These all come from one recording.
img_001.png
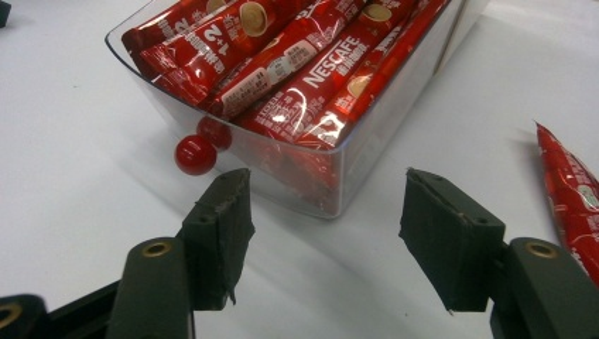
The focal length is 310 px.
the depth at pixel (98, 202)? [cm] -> 15.3 centimetres
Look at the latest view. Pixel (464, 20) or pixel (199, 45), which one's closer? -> Pixel (199, 45)
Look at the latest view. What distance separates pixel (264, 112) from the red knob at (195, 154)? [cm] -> 3.5 centimetres
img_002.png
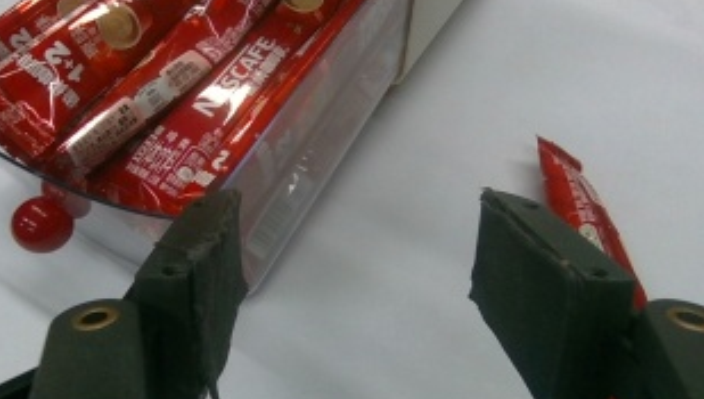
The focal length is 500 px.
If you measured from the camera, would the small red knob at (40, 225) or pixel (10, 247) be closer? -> The small red knob at (40, 225)
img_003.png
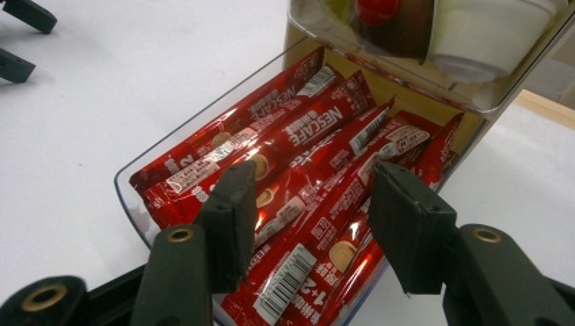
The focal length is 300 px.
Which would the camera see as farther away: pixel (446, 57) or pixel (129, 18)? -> Pixel (129, 18)
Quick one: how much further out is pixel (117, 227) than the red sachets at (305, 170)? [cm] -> 2.8 centimetres
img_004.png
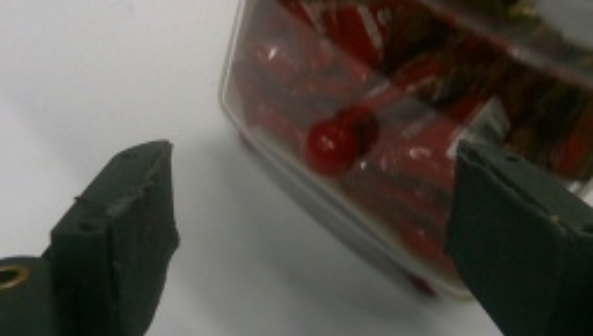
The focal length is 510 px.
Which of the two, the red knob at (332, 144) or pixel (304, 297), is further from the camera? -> Pixel (304, 297)
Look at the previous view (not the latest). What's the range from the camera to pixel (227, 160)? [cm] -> 15.3 centimetres
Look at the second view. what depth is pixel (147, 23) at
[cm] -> 16.4 centimetres
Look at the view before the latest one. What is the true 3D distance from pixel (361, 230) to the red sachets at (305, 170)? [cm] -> 4.2 centimetres
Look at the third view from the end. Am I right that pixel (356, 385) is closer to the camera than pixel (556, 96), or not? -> Yes
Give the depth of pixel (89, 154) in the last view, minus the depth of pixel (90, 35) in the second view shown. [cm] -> 4.6 centimetres
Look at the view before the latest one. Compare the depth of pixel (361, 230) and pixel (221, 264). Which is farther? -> Pixel (361, 230)
